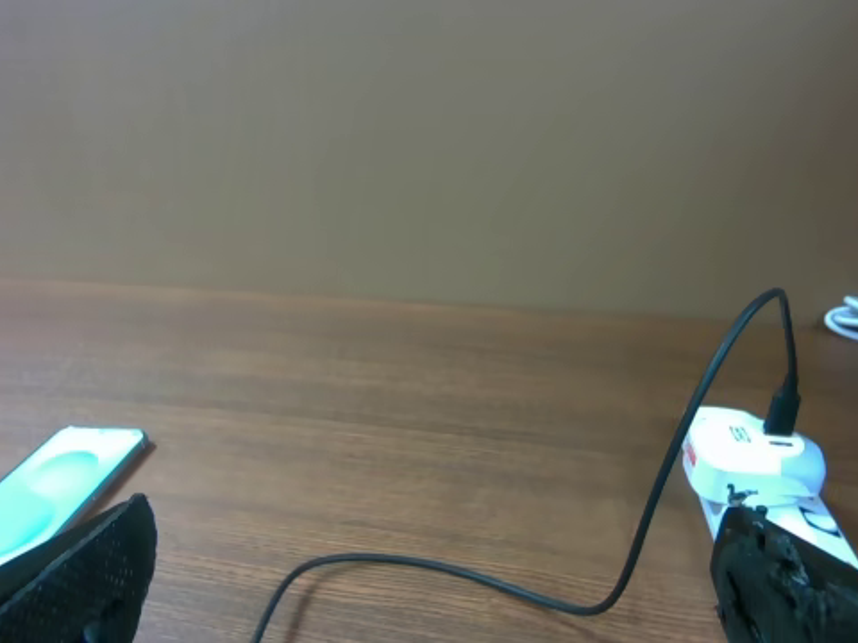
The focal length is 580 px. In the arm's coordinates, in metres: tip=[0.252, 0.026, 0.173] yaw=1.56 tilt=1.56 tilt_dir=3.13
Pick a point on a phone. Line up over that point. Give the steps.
Phone: at (38, 499)
Spot straight below the gripper: below the picture
Gap right in the picture ≈ -0.242 m
Gap up in the picture ≈ 0.197 m
Picture right, in the arm's axes = (cos(yaw), sin(yaw)) = (cos(1.56), sin(1.56)) = (0.011, 1.000)
Picture up, in the arm's axes = (-sin(yaw), cos(yaw)) = (-1.000, 0.011)
Move = gap right × picture right + gap up × picture up = -0.242 × (0.011, 1.000) + 0.197 × (-1.000, 0.011) = (-0.200, -0.240) m
New position = tip + move = (0.252, 0.026) + (-0.200, -0.240) = (0.052, -0.214) m
Length of the move = √((-0.200)² + (-0.240)²) = 0.312 m
Lined up before moving (within 0.02 m)? 0.312 ≥ 0.02, so no
